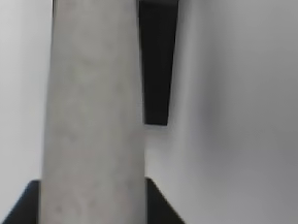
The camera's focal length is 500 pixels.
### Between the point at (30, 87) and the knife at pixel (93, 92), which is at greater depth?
The point at (30, 87)

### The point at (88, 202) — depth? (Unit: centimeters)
Approx. 8.6 centimeters

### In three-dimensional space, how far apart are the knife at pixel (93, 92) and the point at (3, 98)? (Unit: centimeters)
Approx. 24.1 centimeters

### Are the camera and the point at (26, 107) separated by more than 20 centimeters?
Yes

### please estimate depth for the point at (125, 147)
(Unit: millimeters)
Approx. 92 millimeters

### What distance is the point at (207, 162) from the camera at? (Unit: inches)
Approx. 13.4 inches

